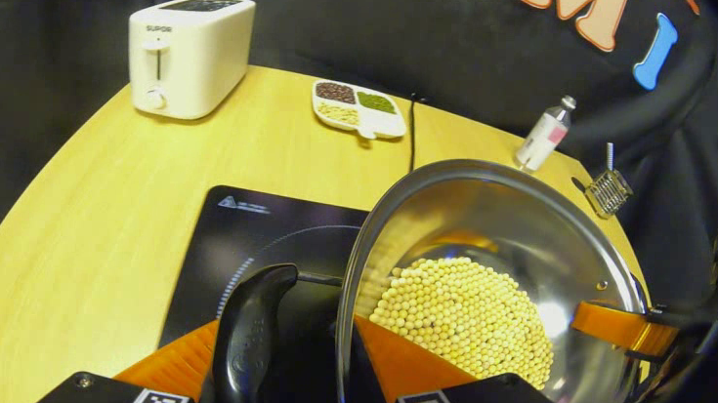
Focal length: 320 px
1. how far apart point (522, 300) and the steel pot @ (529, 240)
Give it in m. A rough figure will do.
0.06m
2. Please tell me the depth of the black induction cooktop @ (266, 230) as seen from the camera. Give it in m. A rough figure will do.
0.23m
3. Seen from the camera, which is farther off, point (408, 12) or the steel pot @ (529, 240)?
point (408, 12)
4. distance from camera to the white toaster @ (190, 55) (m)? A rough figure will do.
0.27m
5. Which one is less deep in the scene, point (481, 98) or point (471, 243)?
point (471, 243)
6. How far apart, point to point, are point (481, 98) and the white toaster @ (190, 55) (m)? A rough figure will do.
0.58m
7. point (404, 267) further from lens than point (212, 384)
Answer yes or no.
yes
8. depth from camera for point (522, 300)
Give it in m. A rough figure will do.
0.23m
